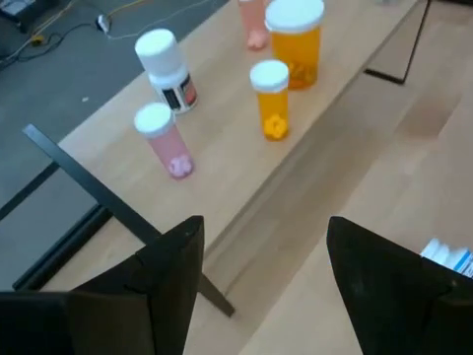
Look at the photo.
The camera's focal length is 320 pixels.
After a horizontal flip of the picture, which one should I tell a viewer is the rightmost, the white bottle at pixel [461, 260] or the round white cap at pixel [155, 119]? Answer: the round white cap
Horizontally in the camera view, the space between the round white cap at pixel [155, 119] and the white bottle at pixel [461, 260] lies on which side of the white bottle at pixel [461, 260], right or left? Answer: left
